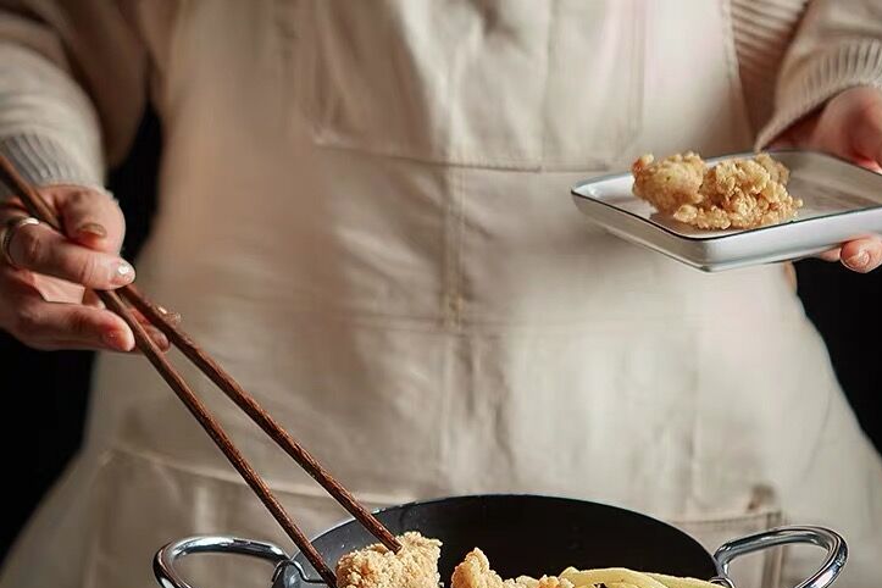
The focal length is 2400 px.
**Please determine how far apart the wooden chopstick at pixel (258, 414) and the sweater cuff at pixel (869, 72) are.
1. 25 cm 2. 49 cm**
2.

